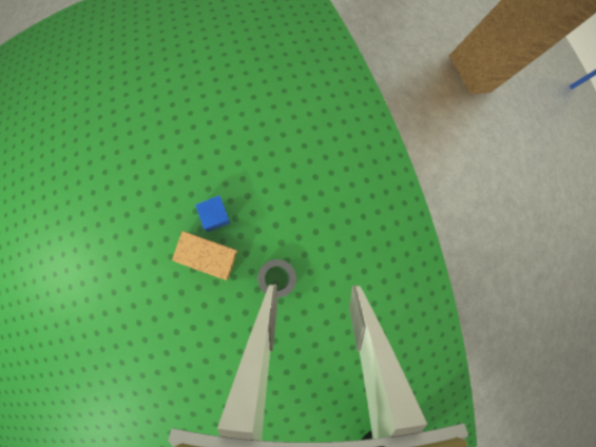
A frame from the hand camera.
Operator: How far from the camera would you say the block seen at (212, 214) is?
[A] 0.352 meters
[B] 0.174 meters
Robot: [A]
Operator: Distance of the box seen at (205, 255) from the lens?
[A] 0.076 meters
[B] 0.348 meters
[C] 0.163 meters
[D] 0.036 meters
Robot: [B]
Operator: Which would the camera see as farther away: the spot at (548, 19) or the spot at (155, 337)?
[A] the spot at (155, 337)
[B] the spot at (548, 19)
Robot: [B]
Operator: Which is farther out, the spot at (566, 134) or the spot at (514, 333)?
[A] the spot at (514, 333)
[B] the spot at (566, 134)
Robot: [B]
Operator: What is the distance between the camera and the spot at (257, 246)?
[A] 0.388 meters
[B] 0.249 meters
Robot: [A]
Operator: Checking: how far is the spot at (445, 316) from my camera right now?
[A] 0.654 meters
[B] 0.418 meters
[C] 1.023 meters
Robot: [B]
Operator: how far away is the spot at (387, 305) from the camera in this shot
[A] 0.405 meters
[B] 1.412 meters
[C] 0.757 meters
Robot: [A]
